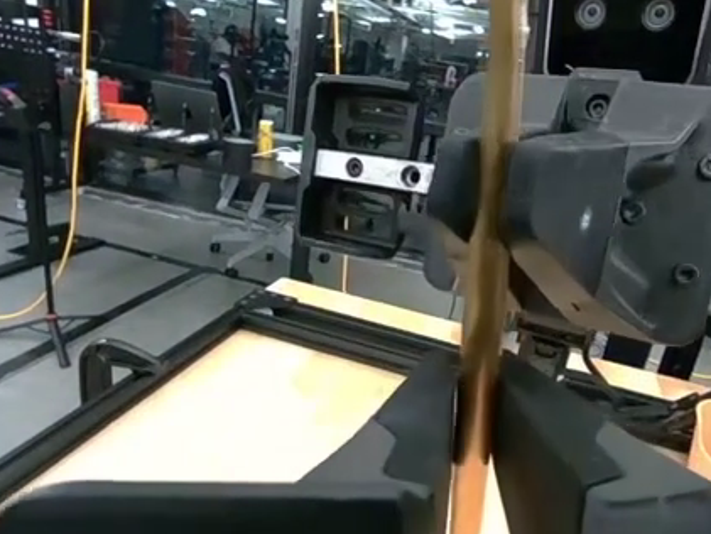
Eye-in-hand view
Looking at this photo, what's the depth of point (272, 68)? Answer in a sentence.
Point (272, 68) is at a depth of 12 ft.
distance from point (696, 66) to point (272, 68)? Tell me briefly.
Straight-line distance, point (696, 66) to point (272, 68): 12 ft.
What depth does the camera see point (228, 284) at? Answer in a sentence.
The camera sees point (228, 284) at a depth of 9 ft.
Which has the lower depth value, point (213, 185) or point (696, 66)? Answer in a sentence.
Weighing point (213, 185) against point (696, 66) for camera distance, the nearer is point (696, 66).
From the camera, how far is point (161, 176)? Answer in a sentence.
The distance between the lens and point (161, 176) is 12 ft.
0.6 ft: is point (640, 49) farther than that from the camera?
no
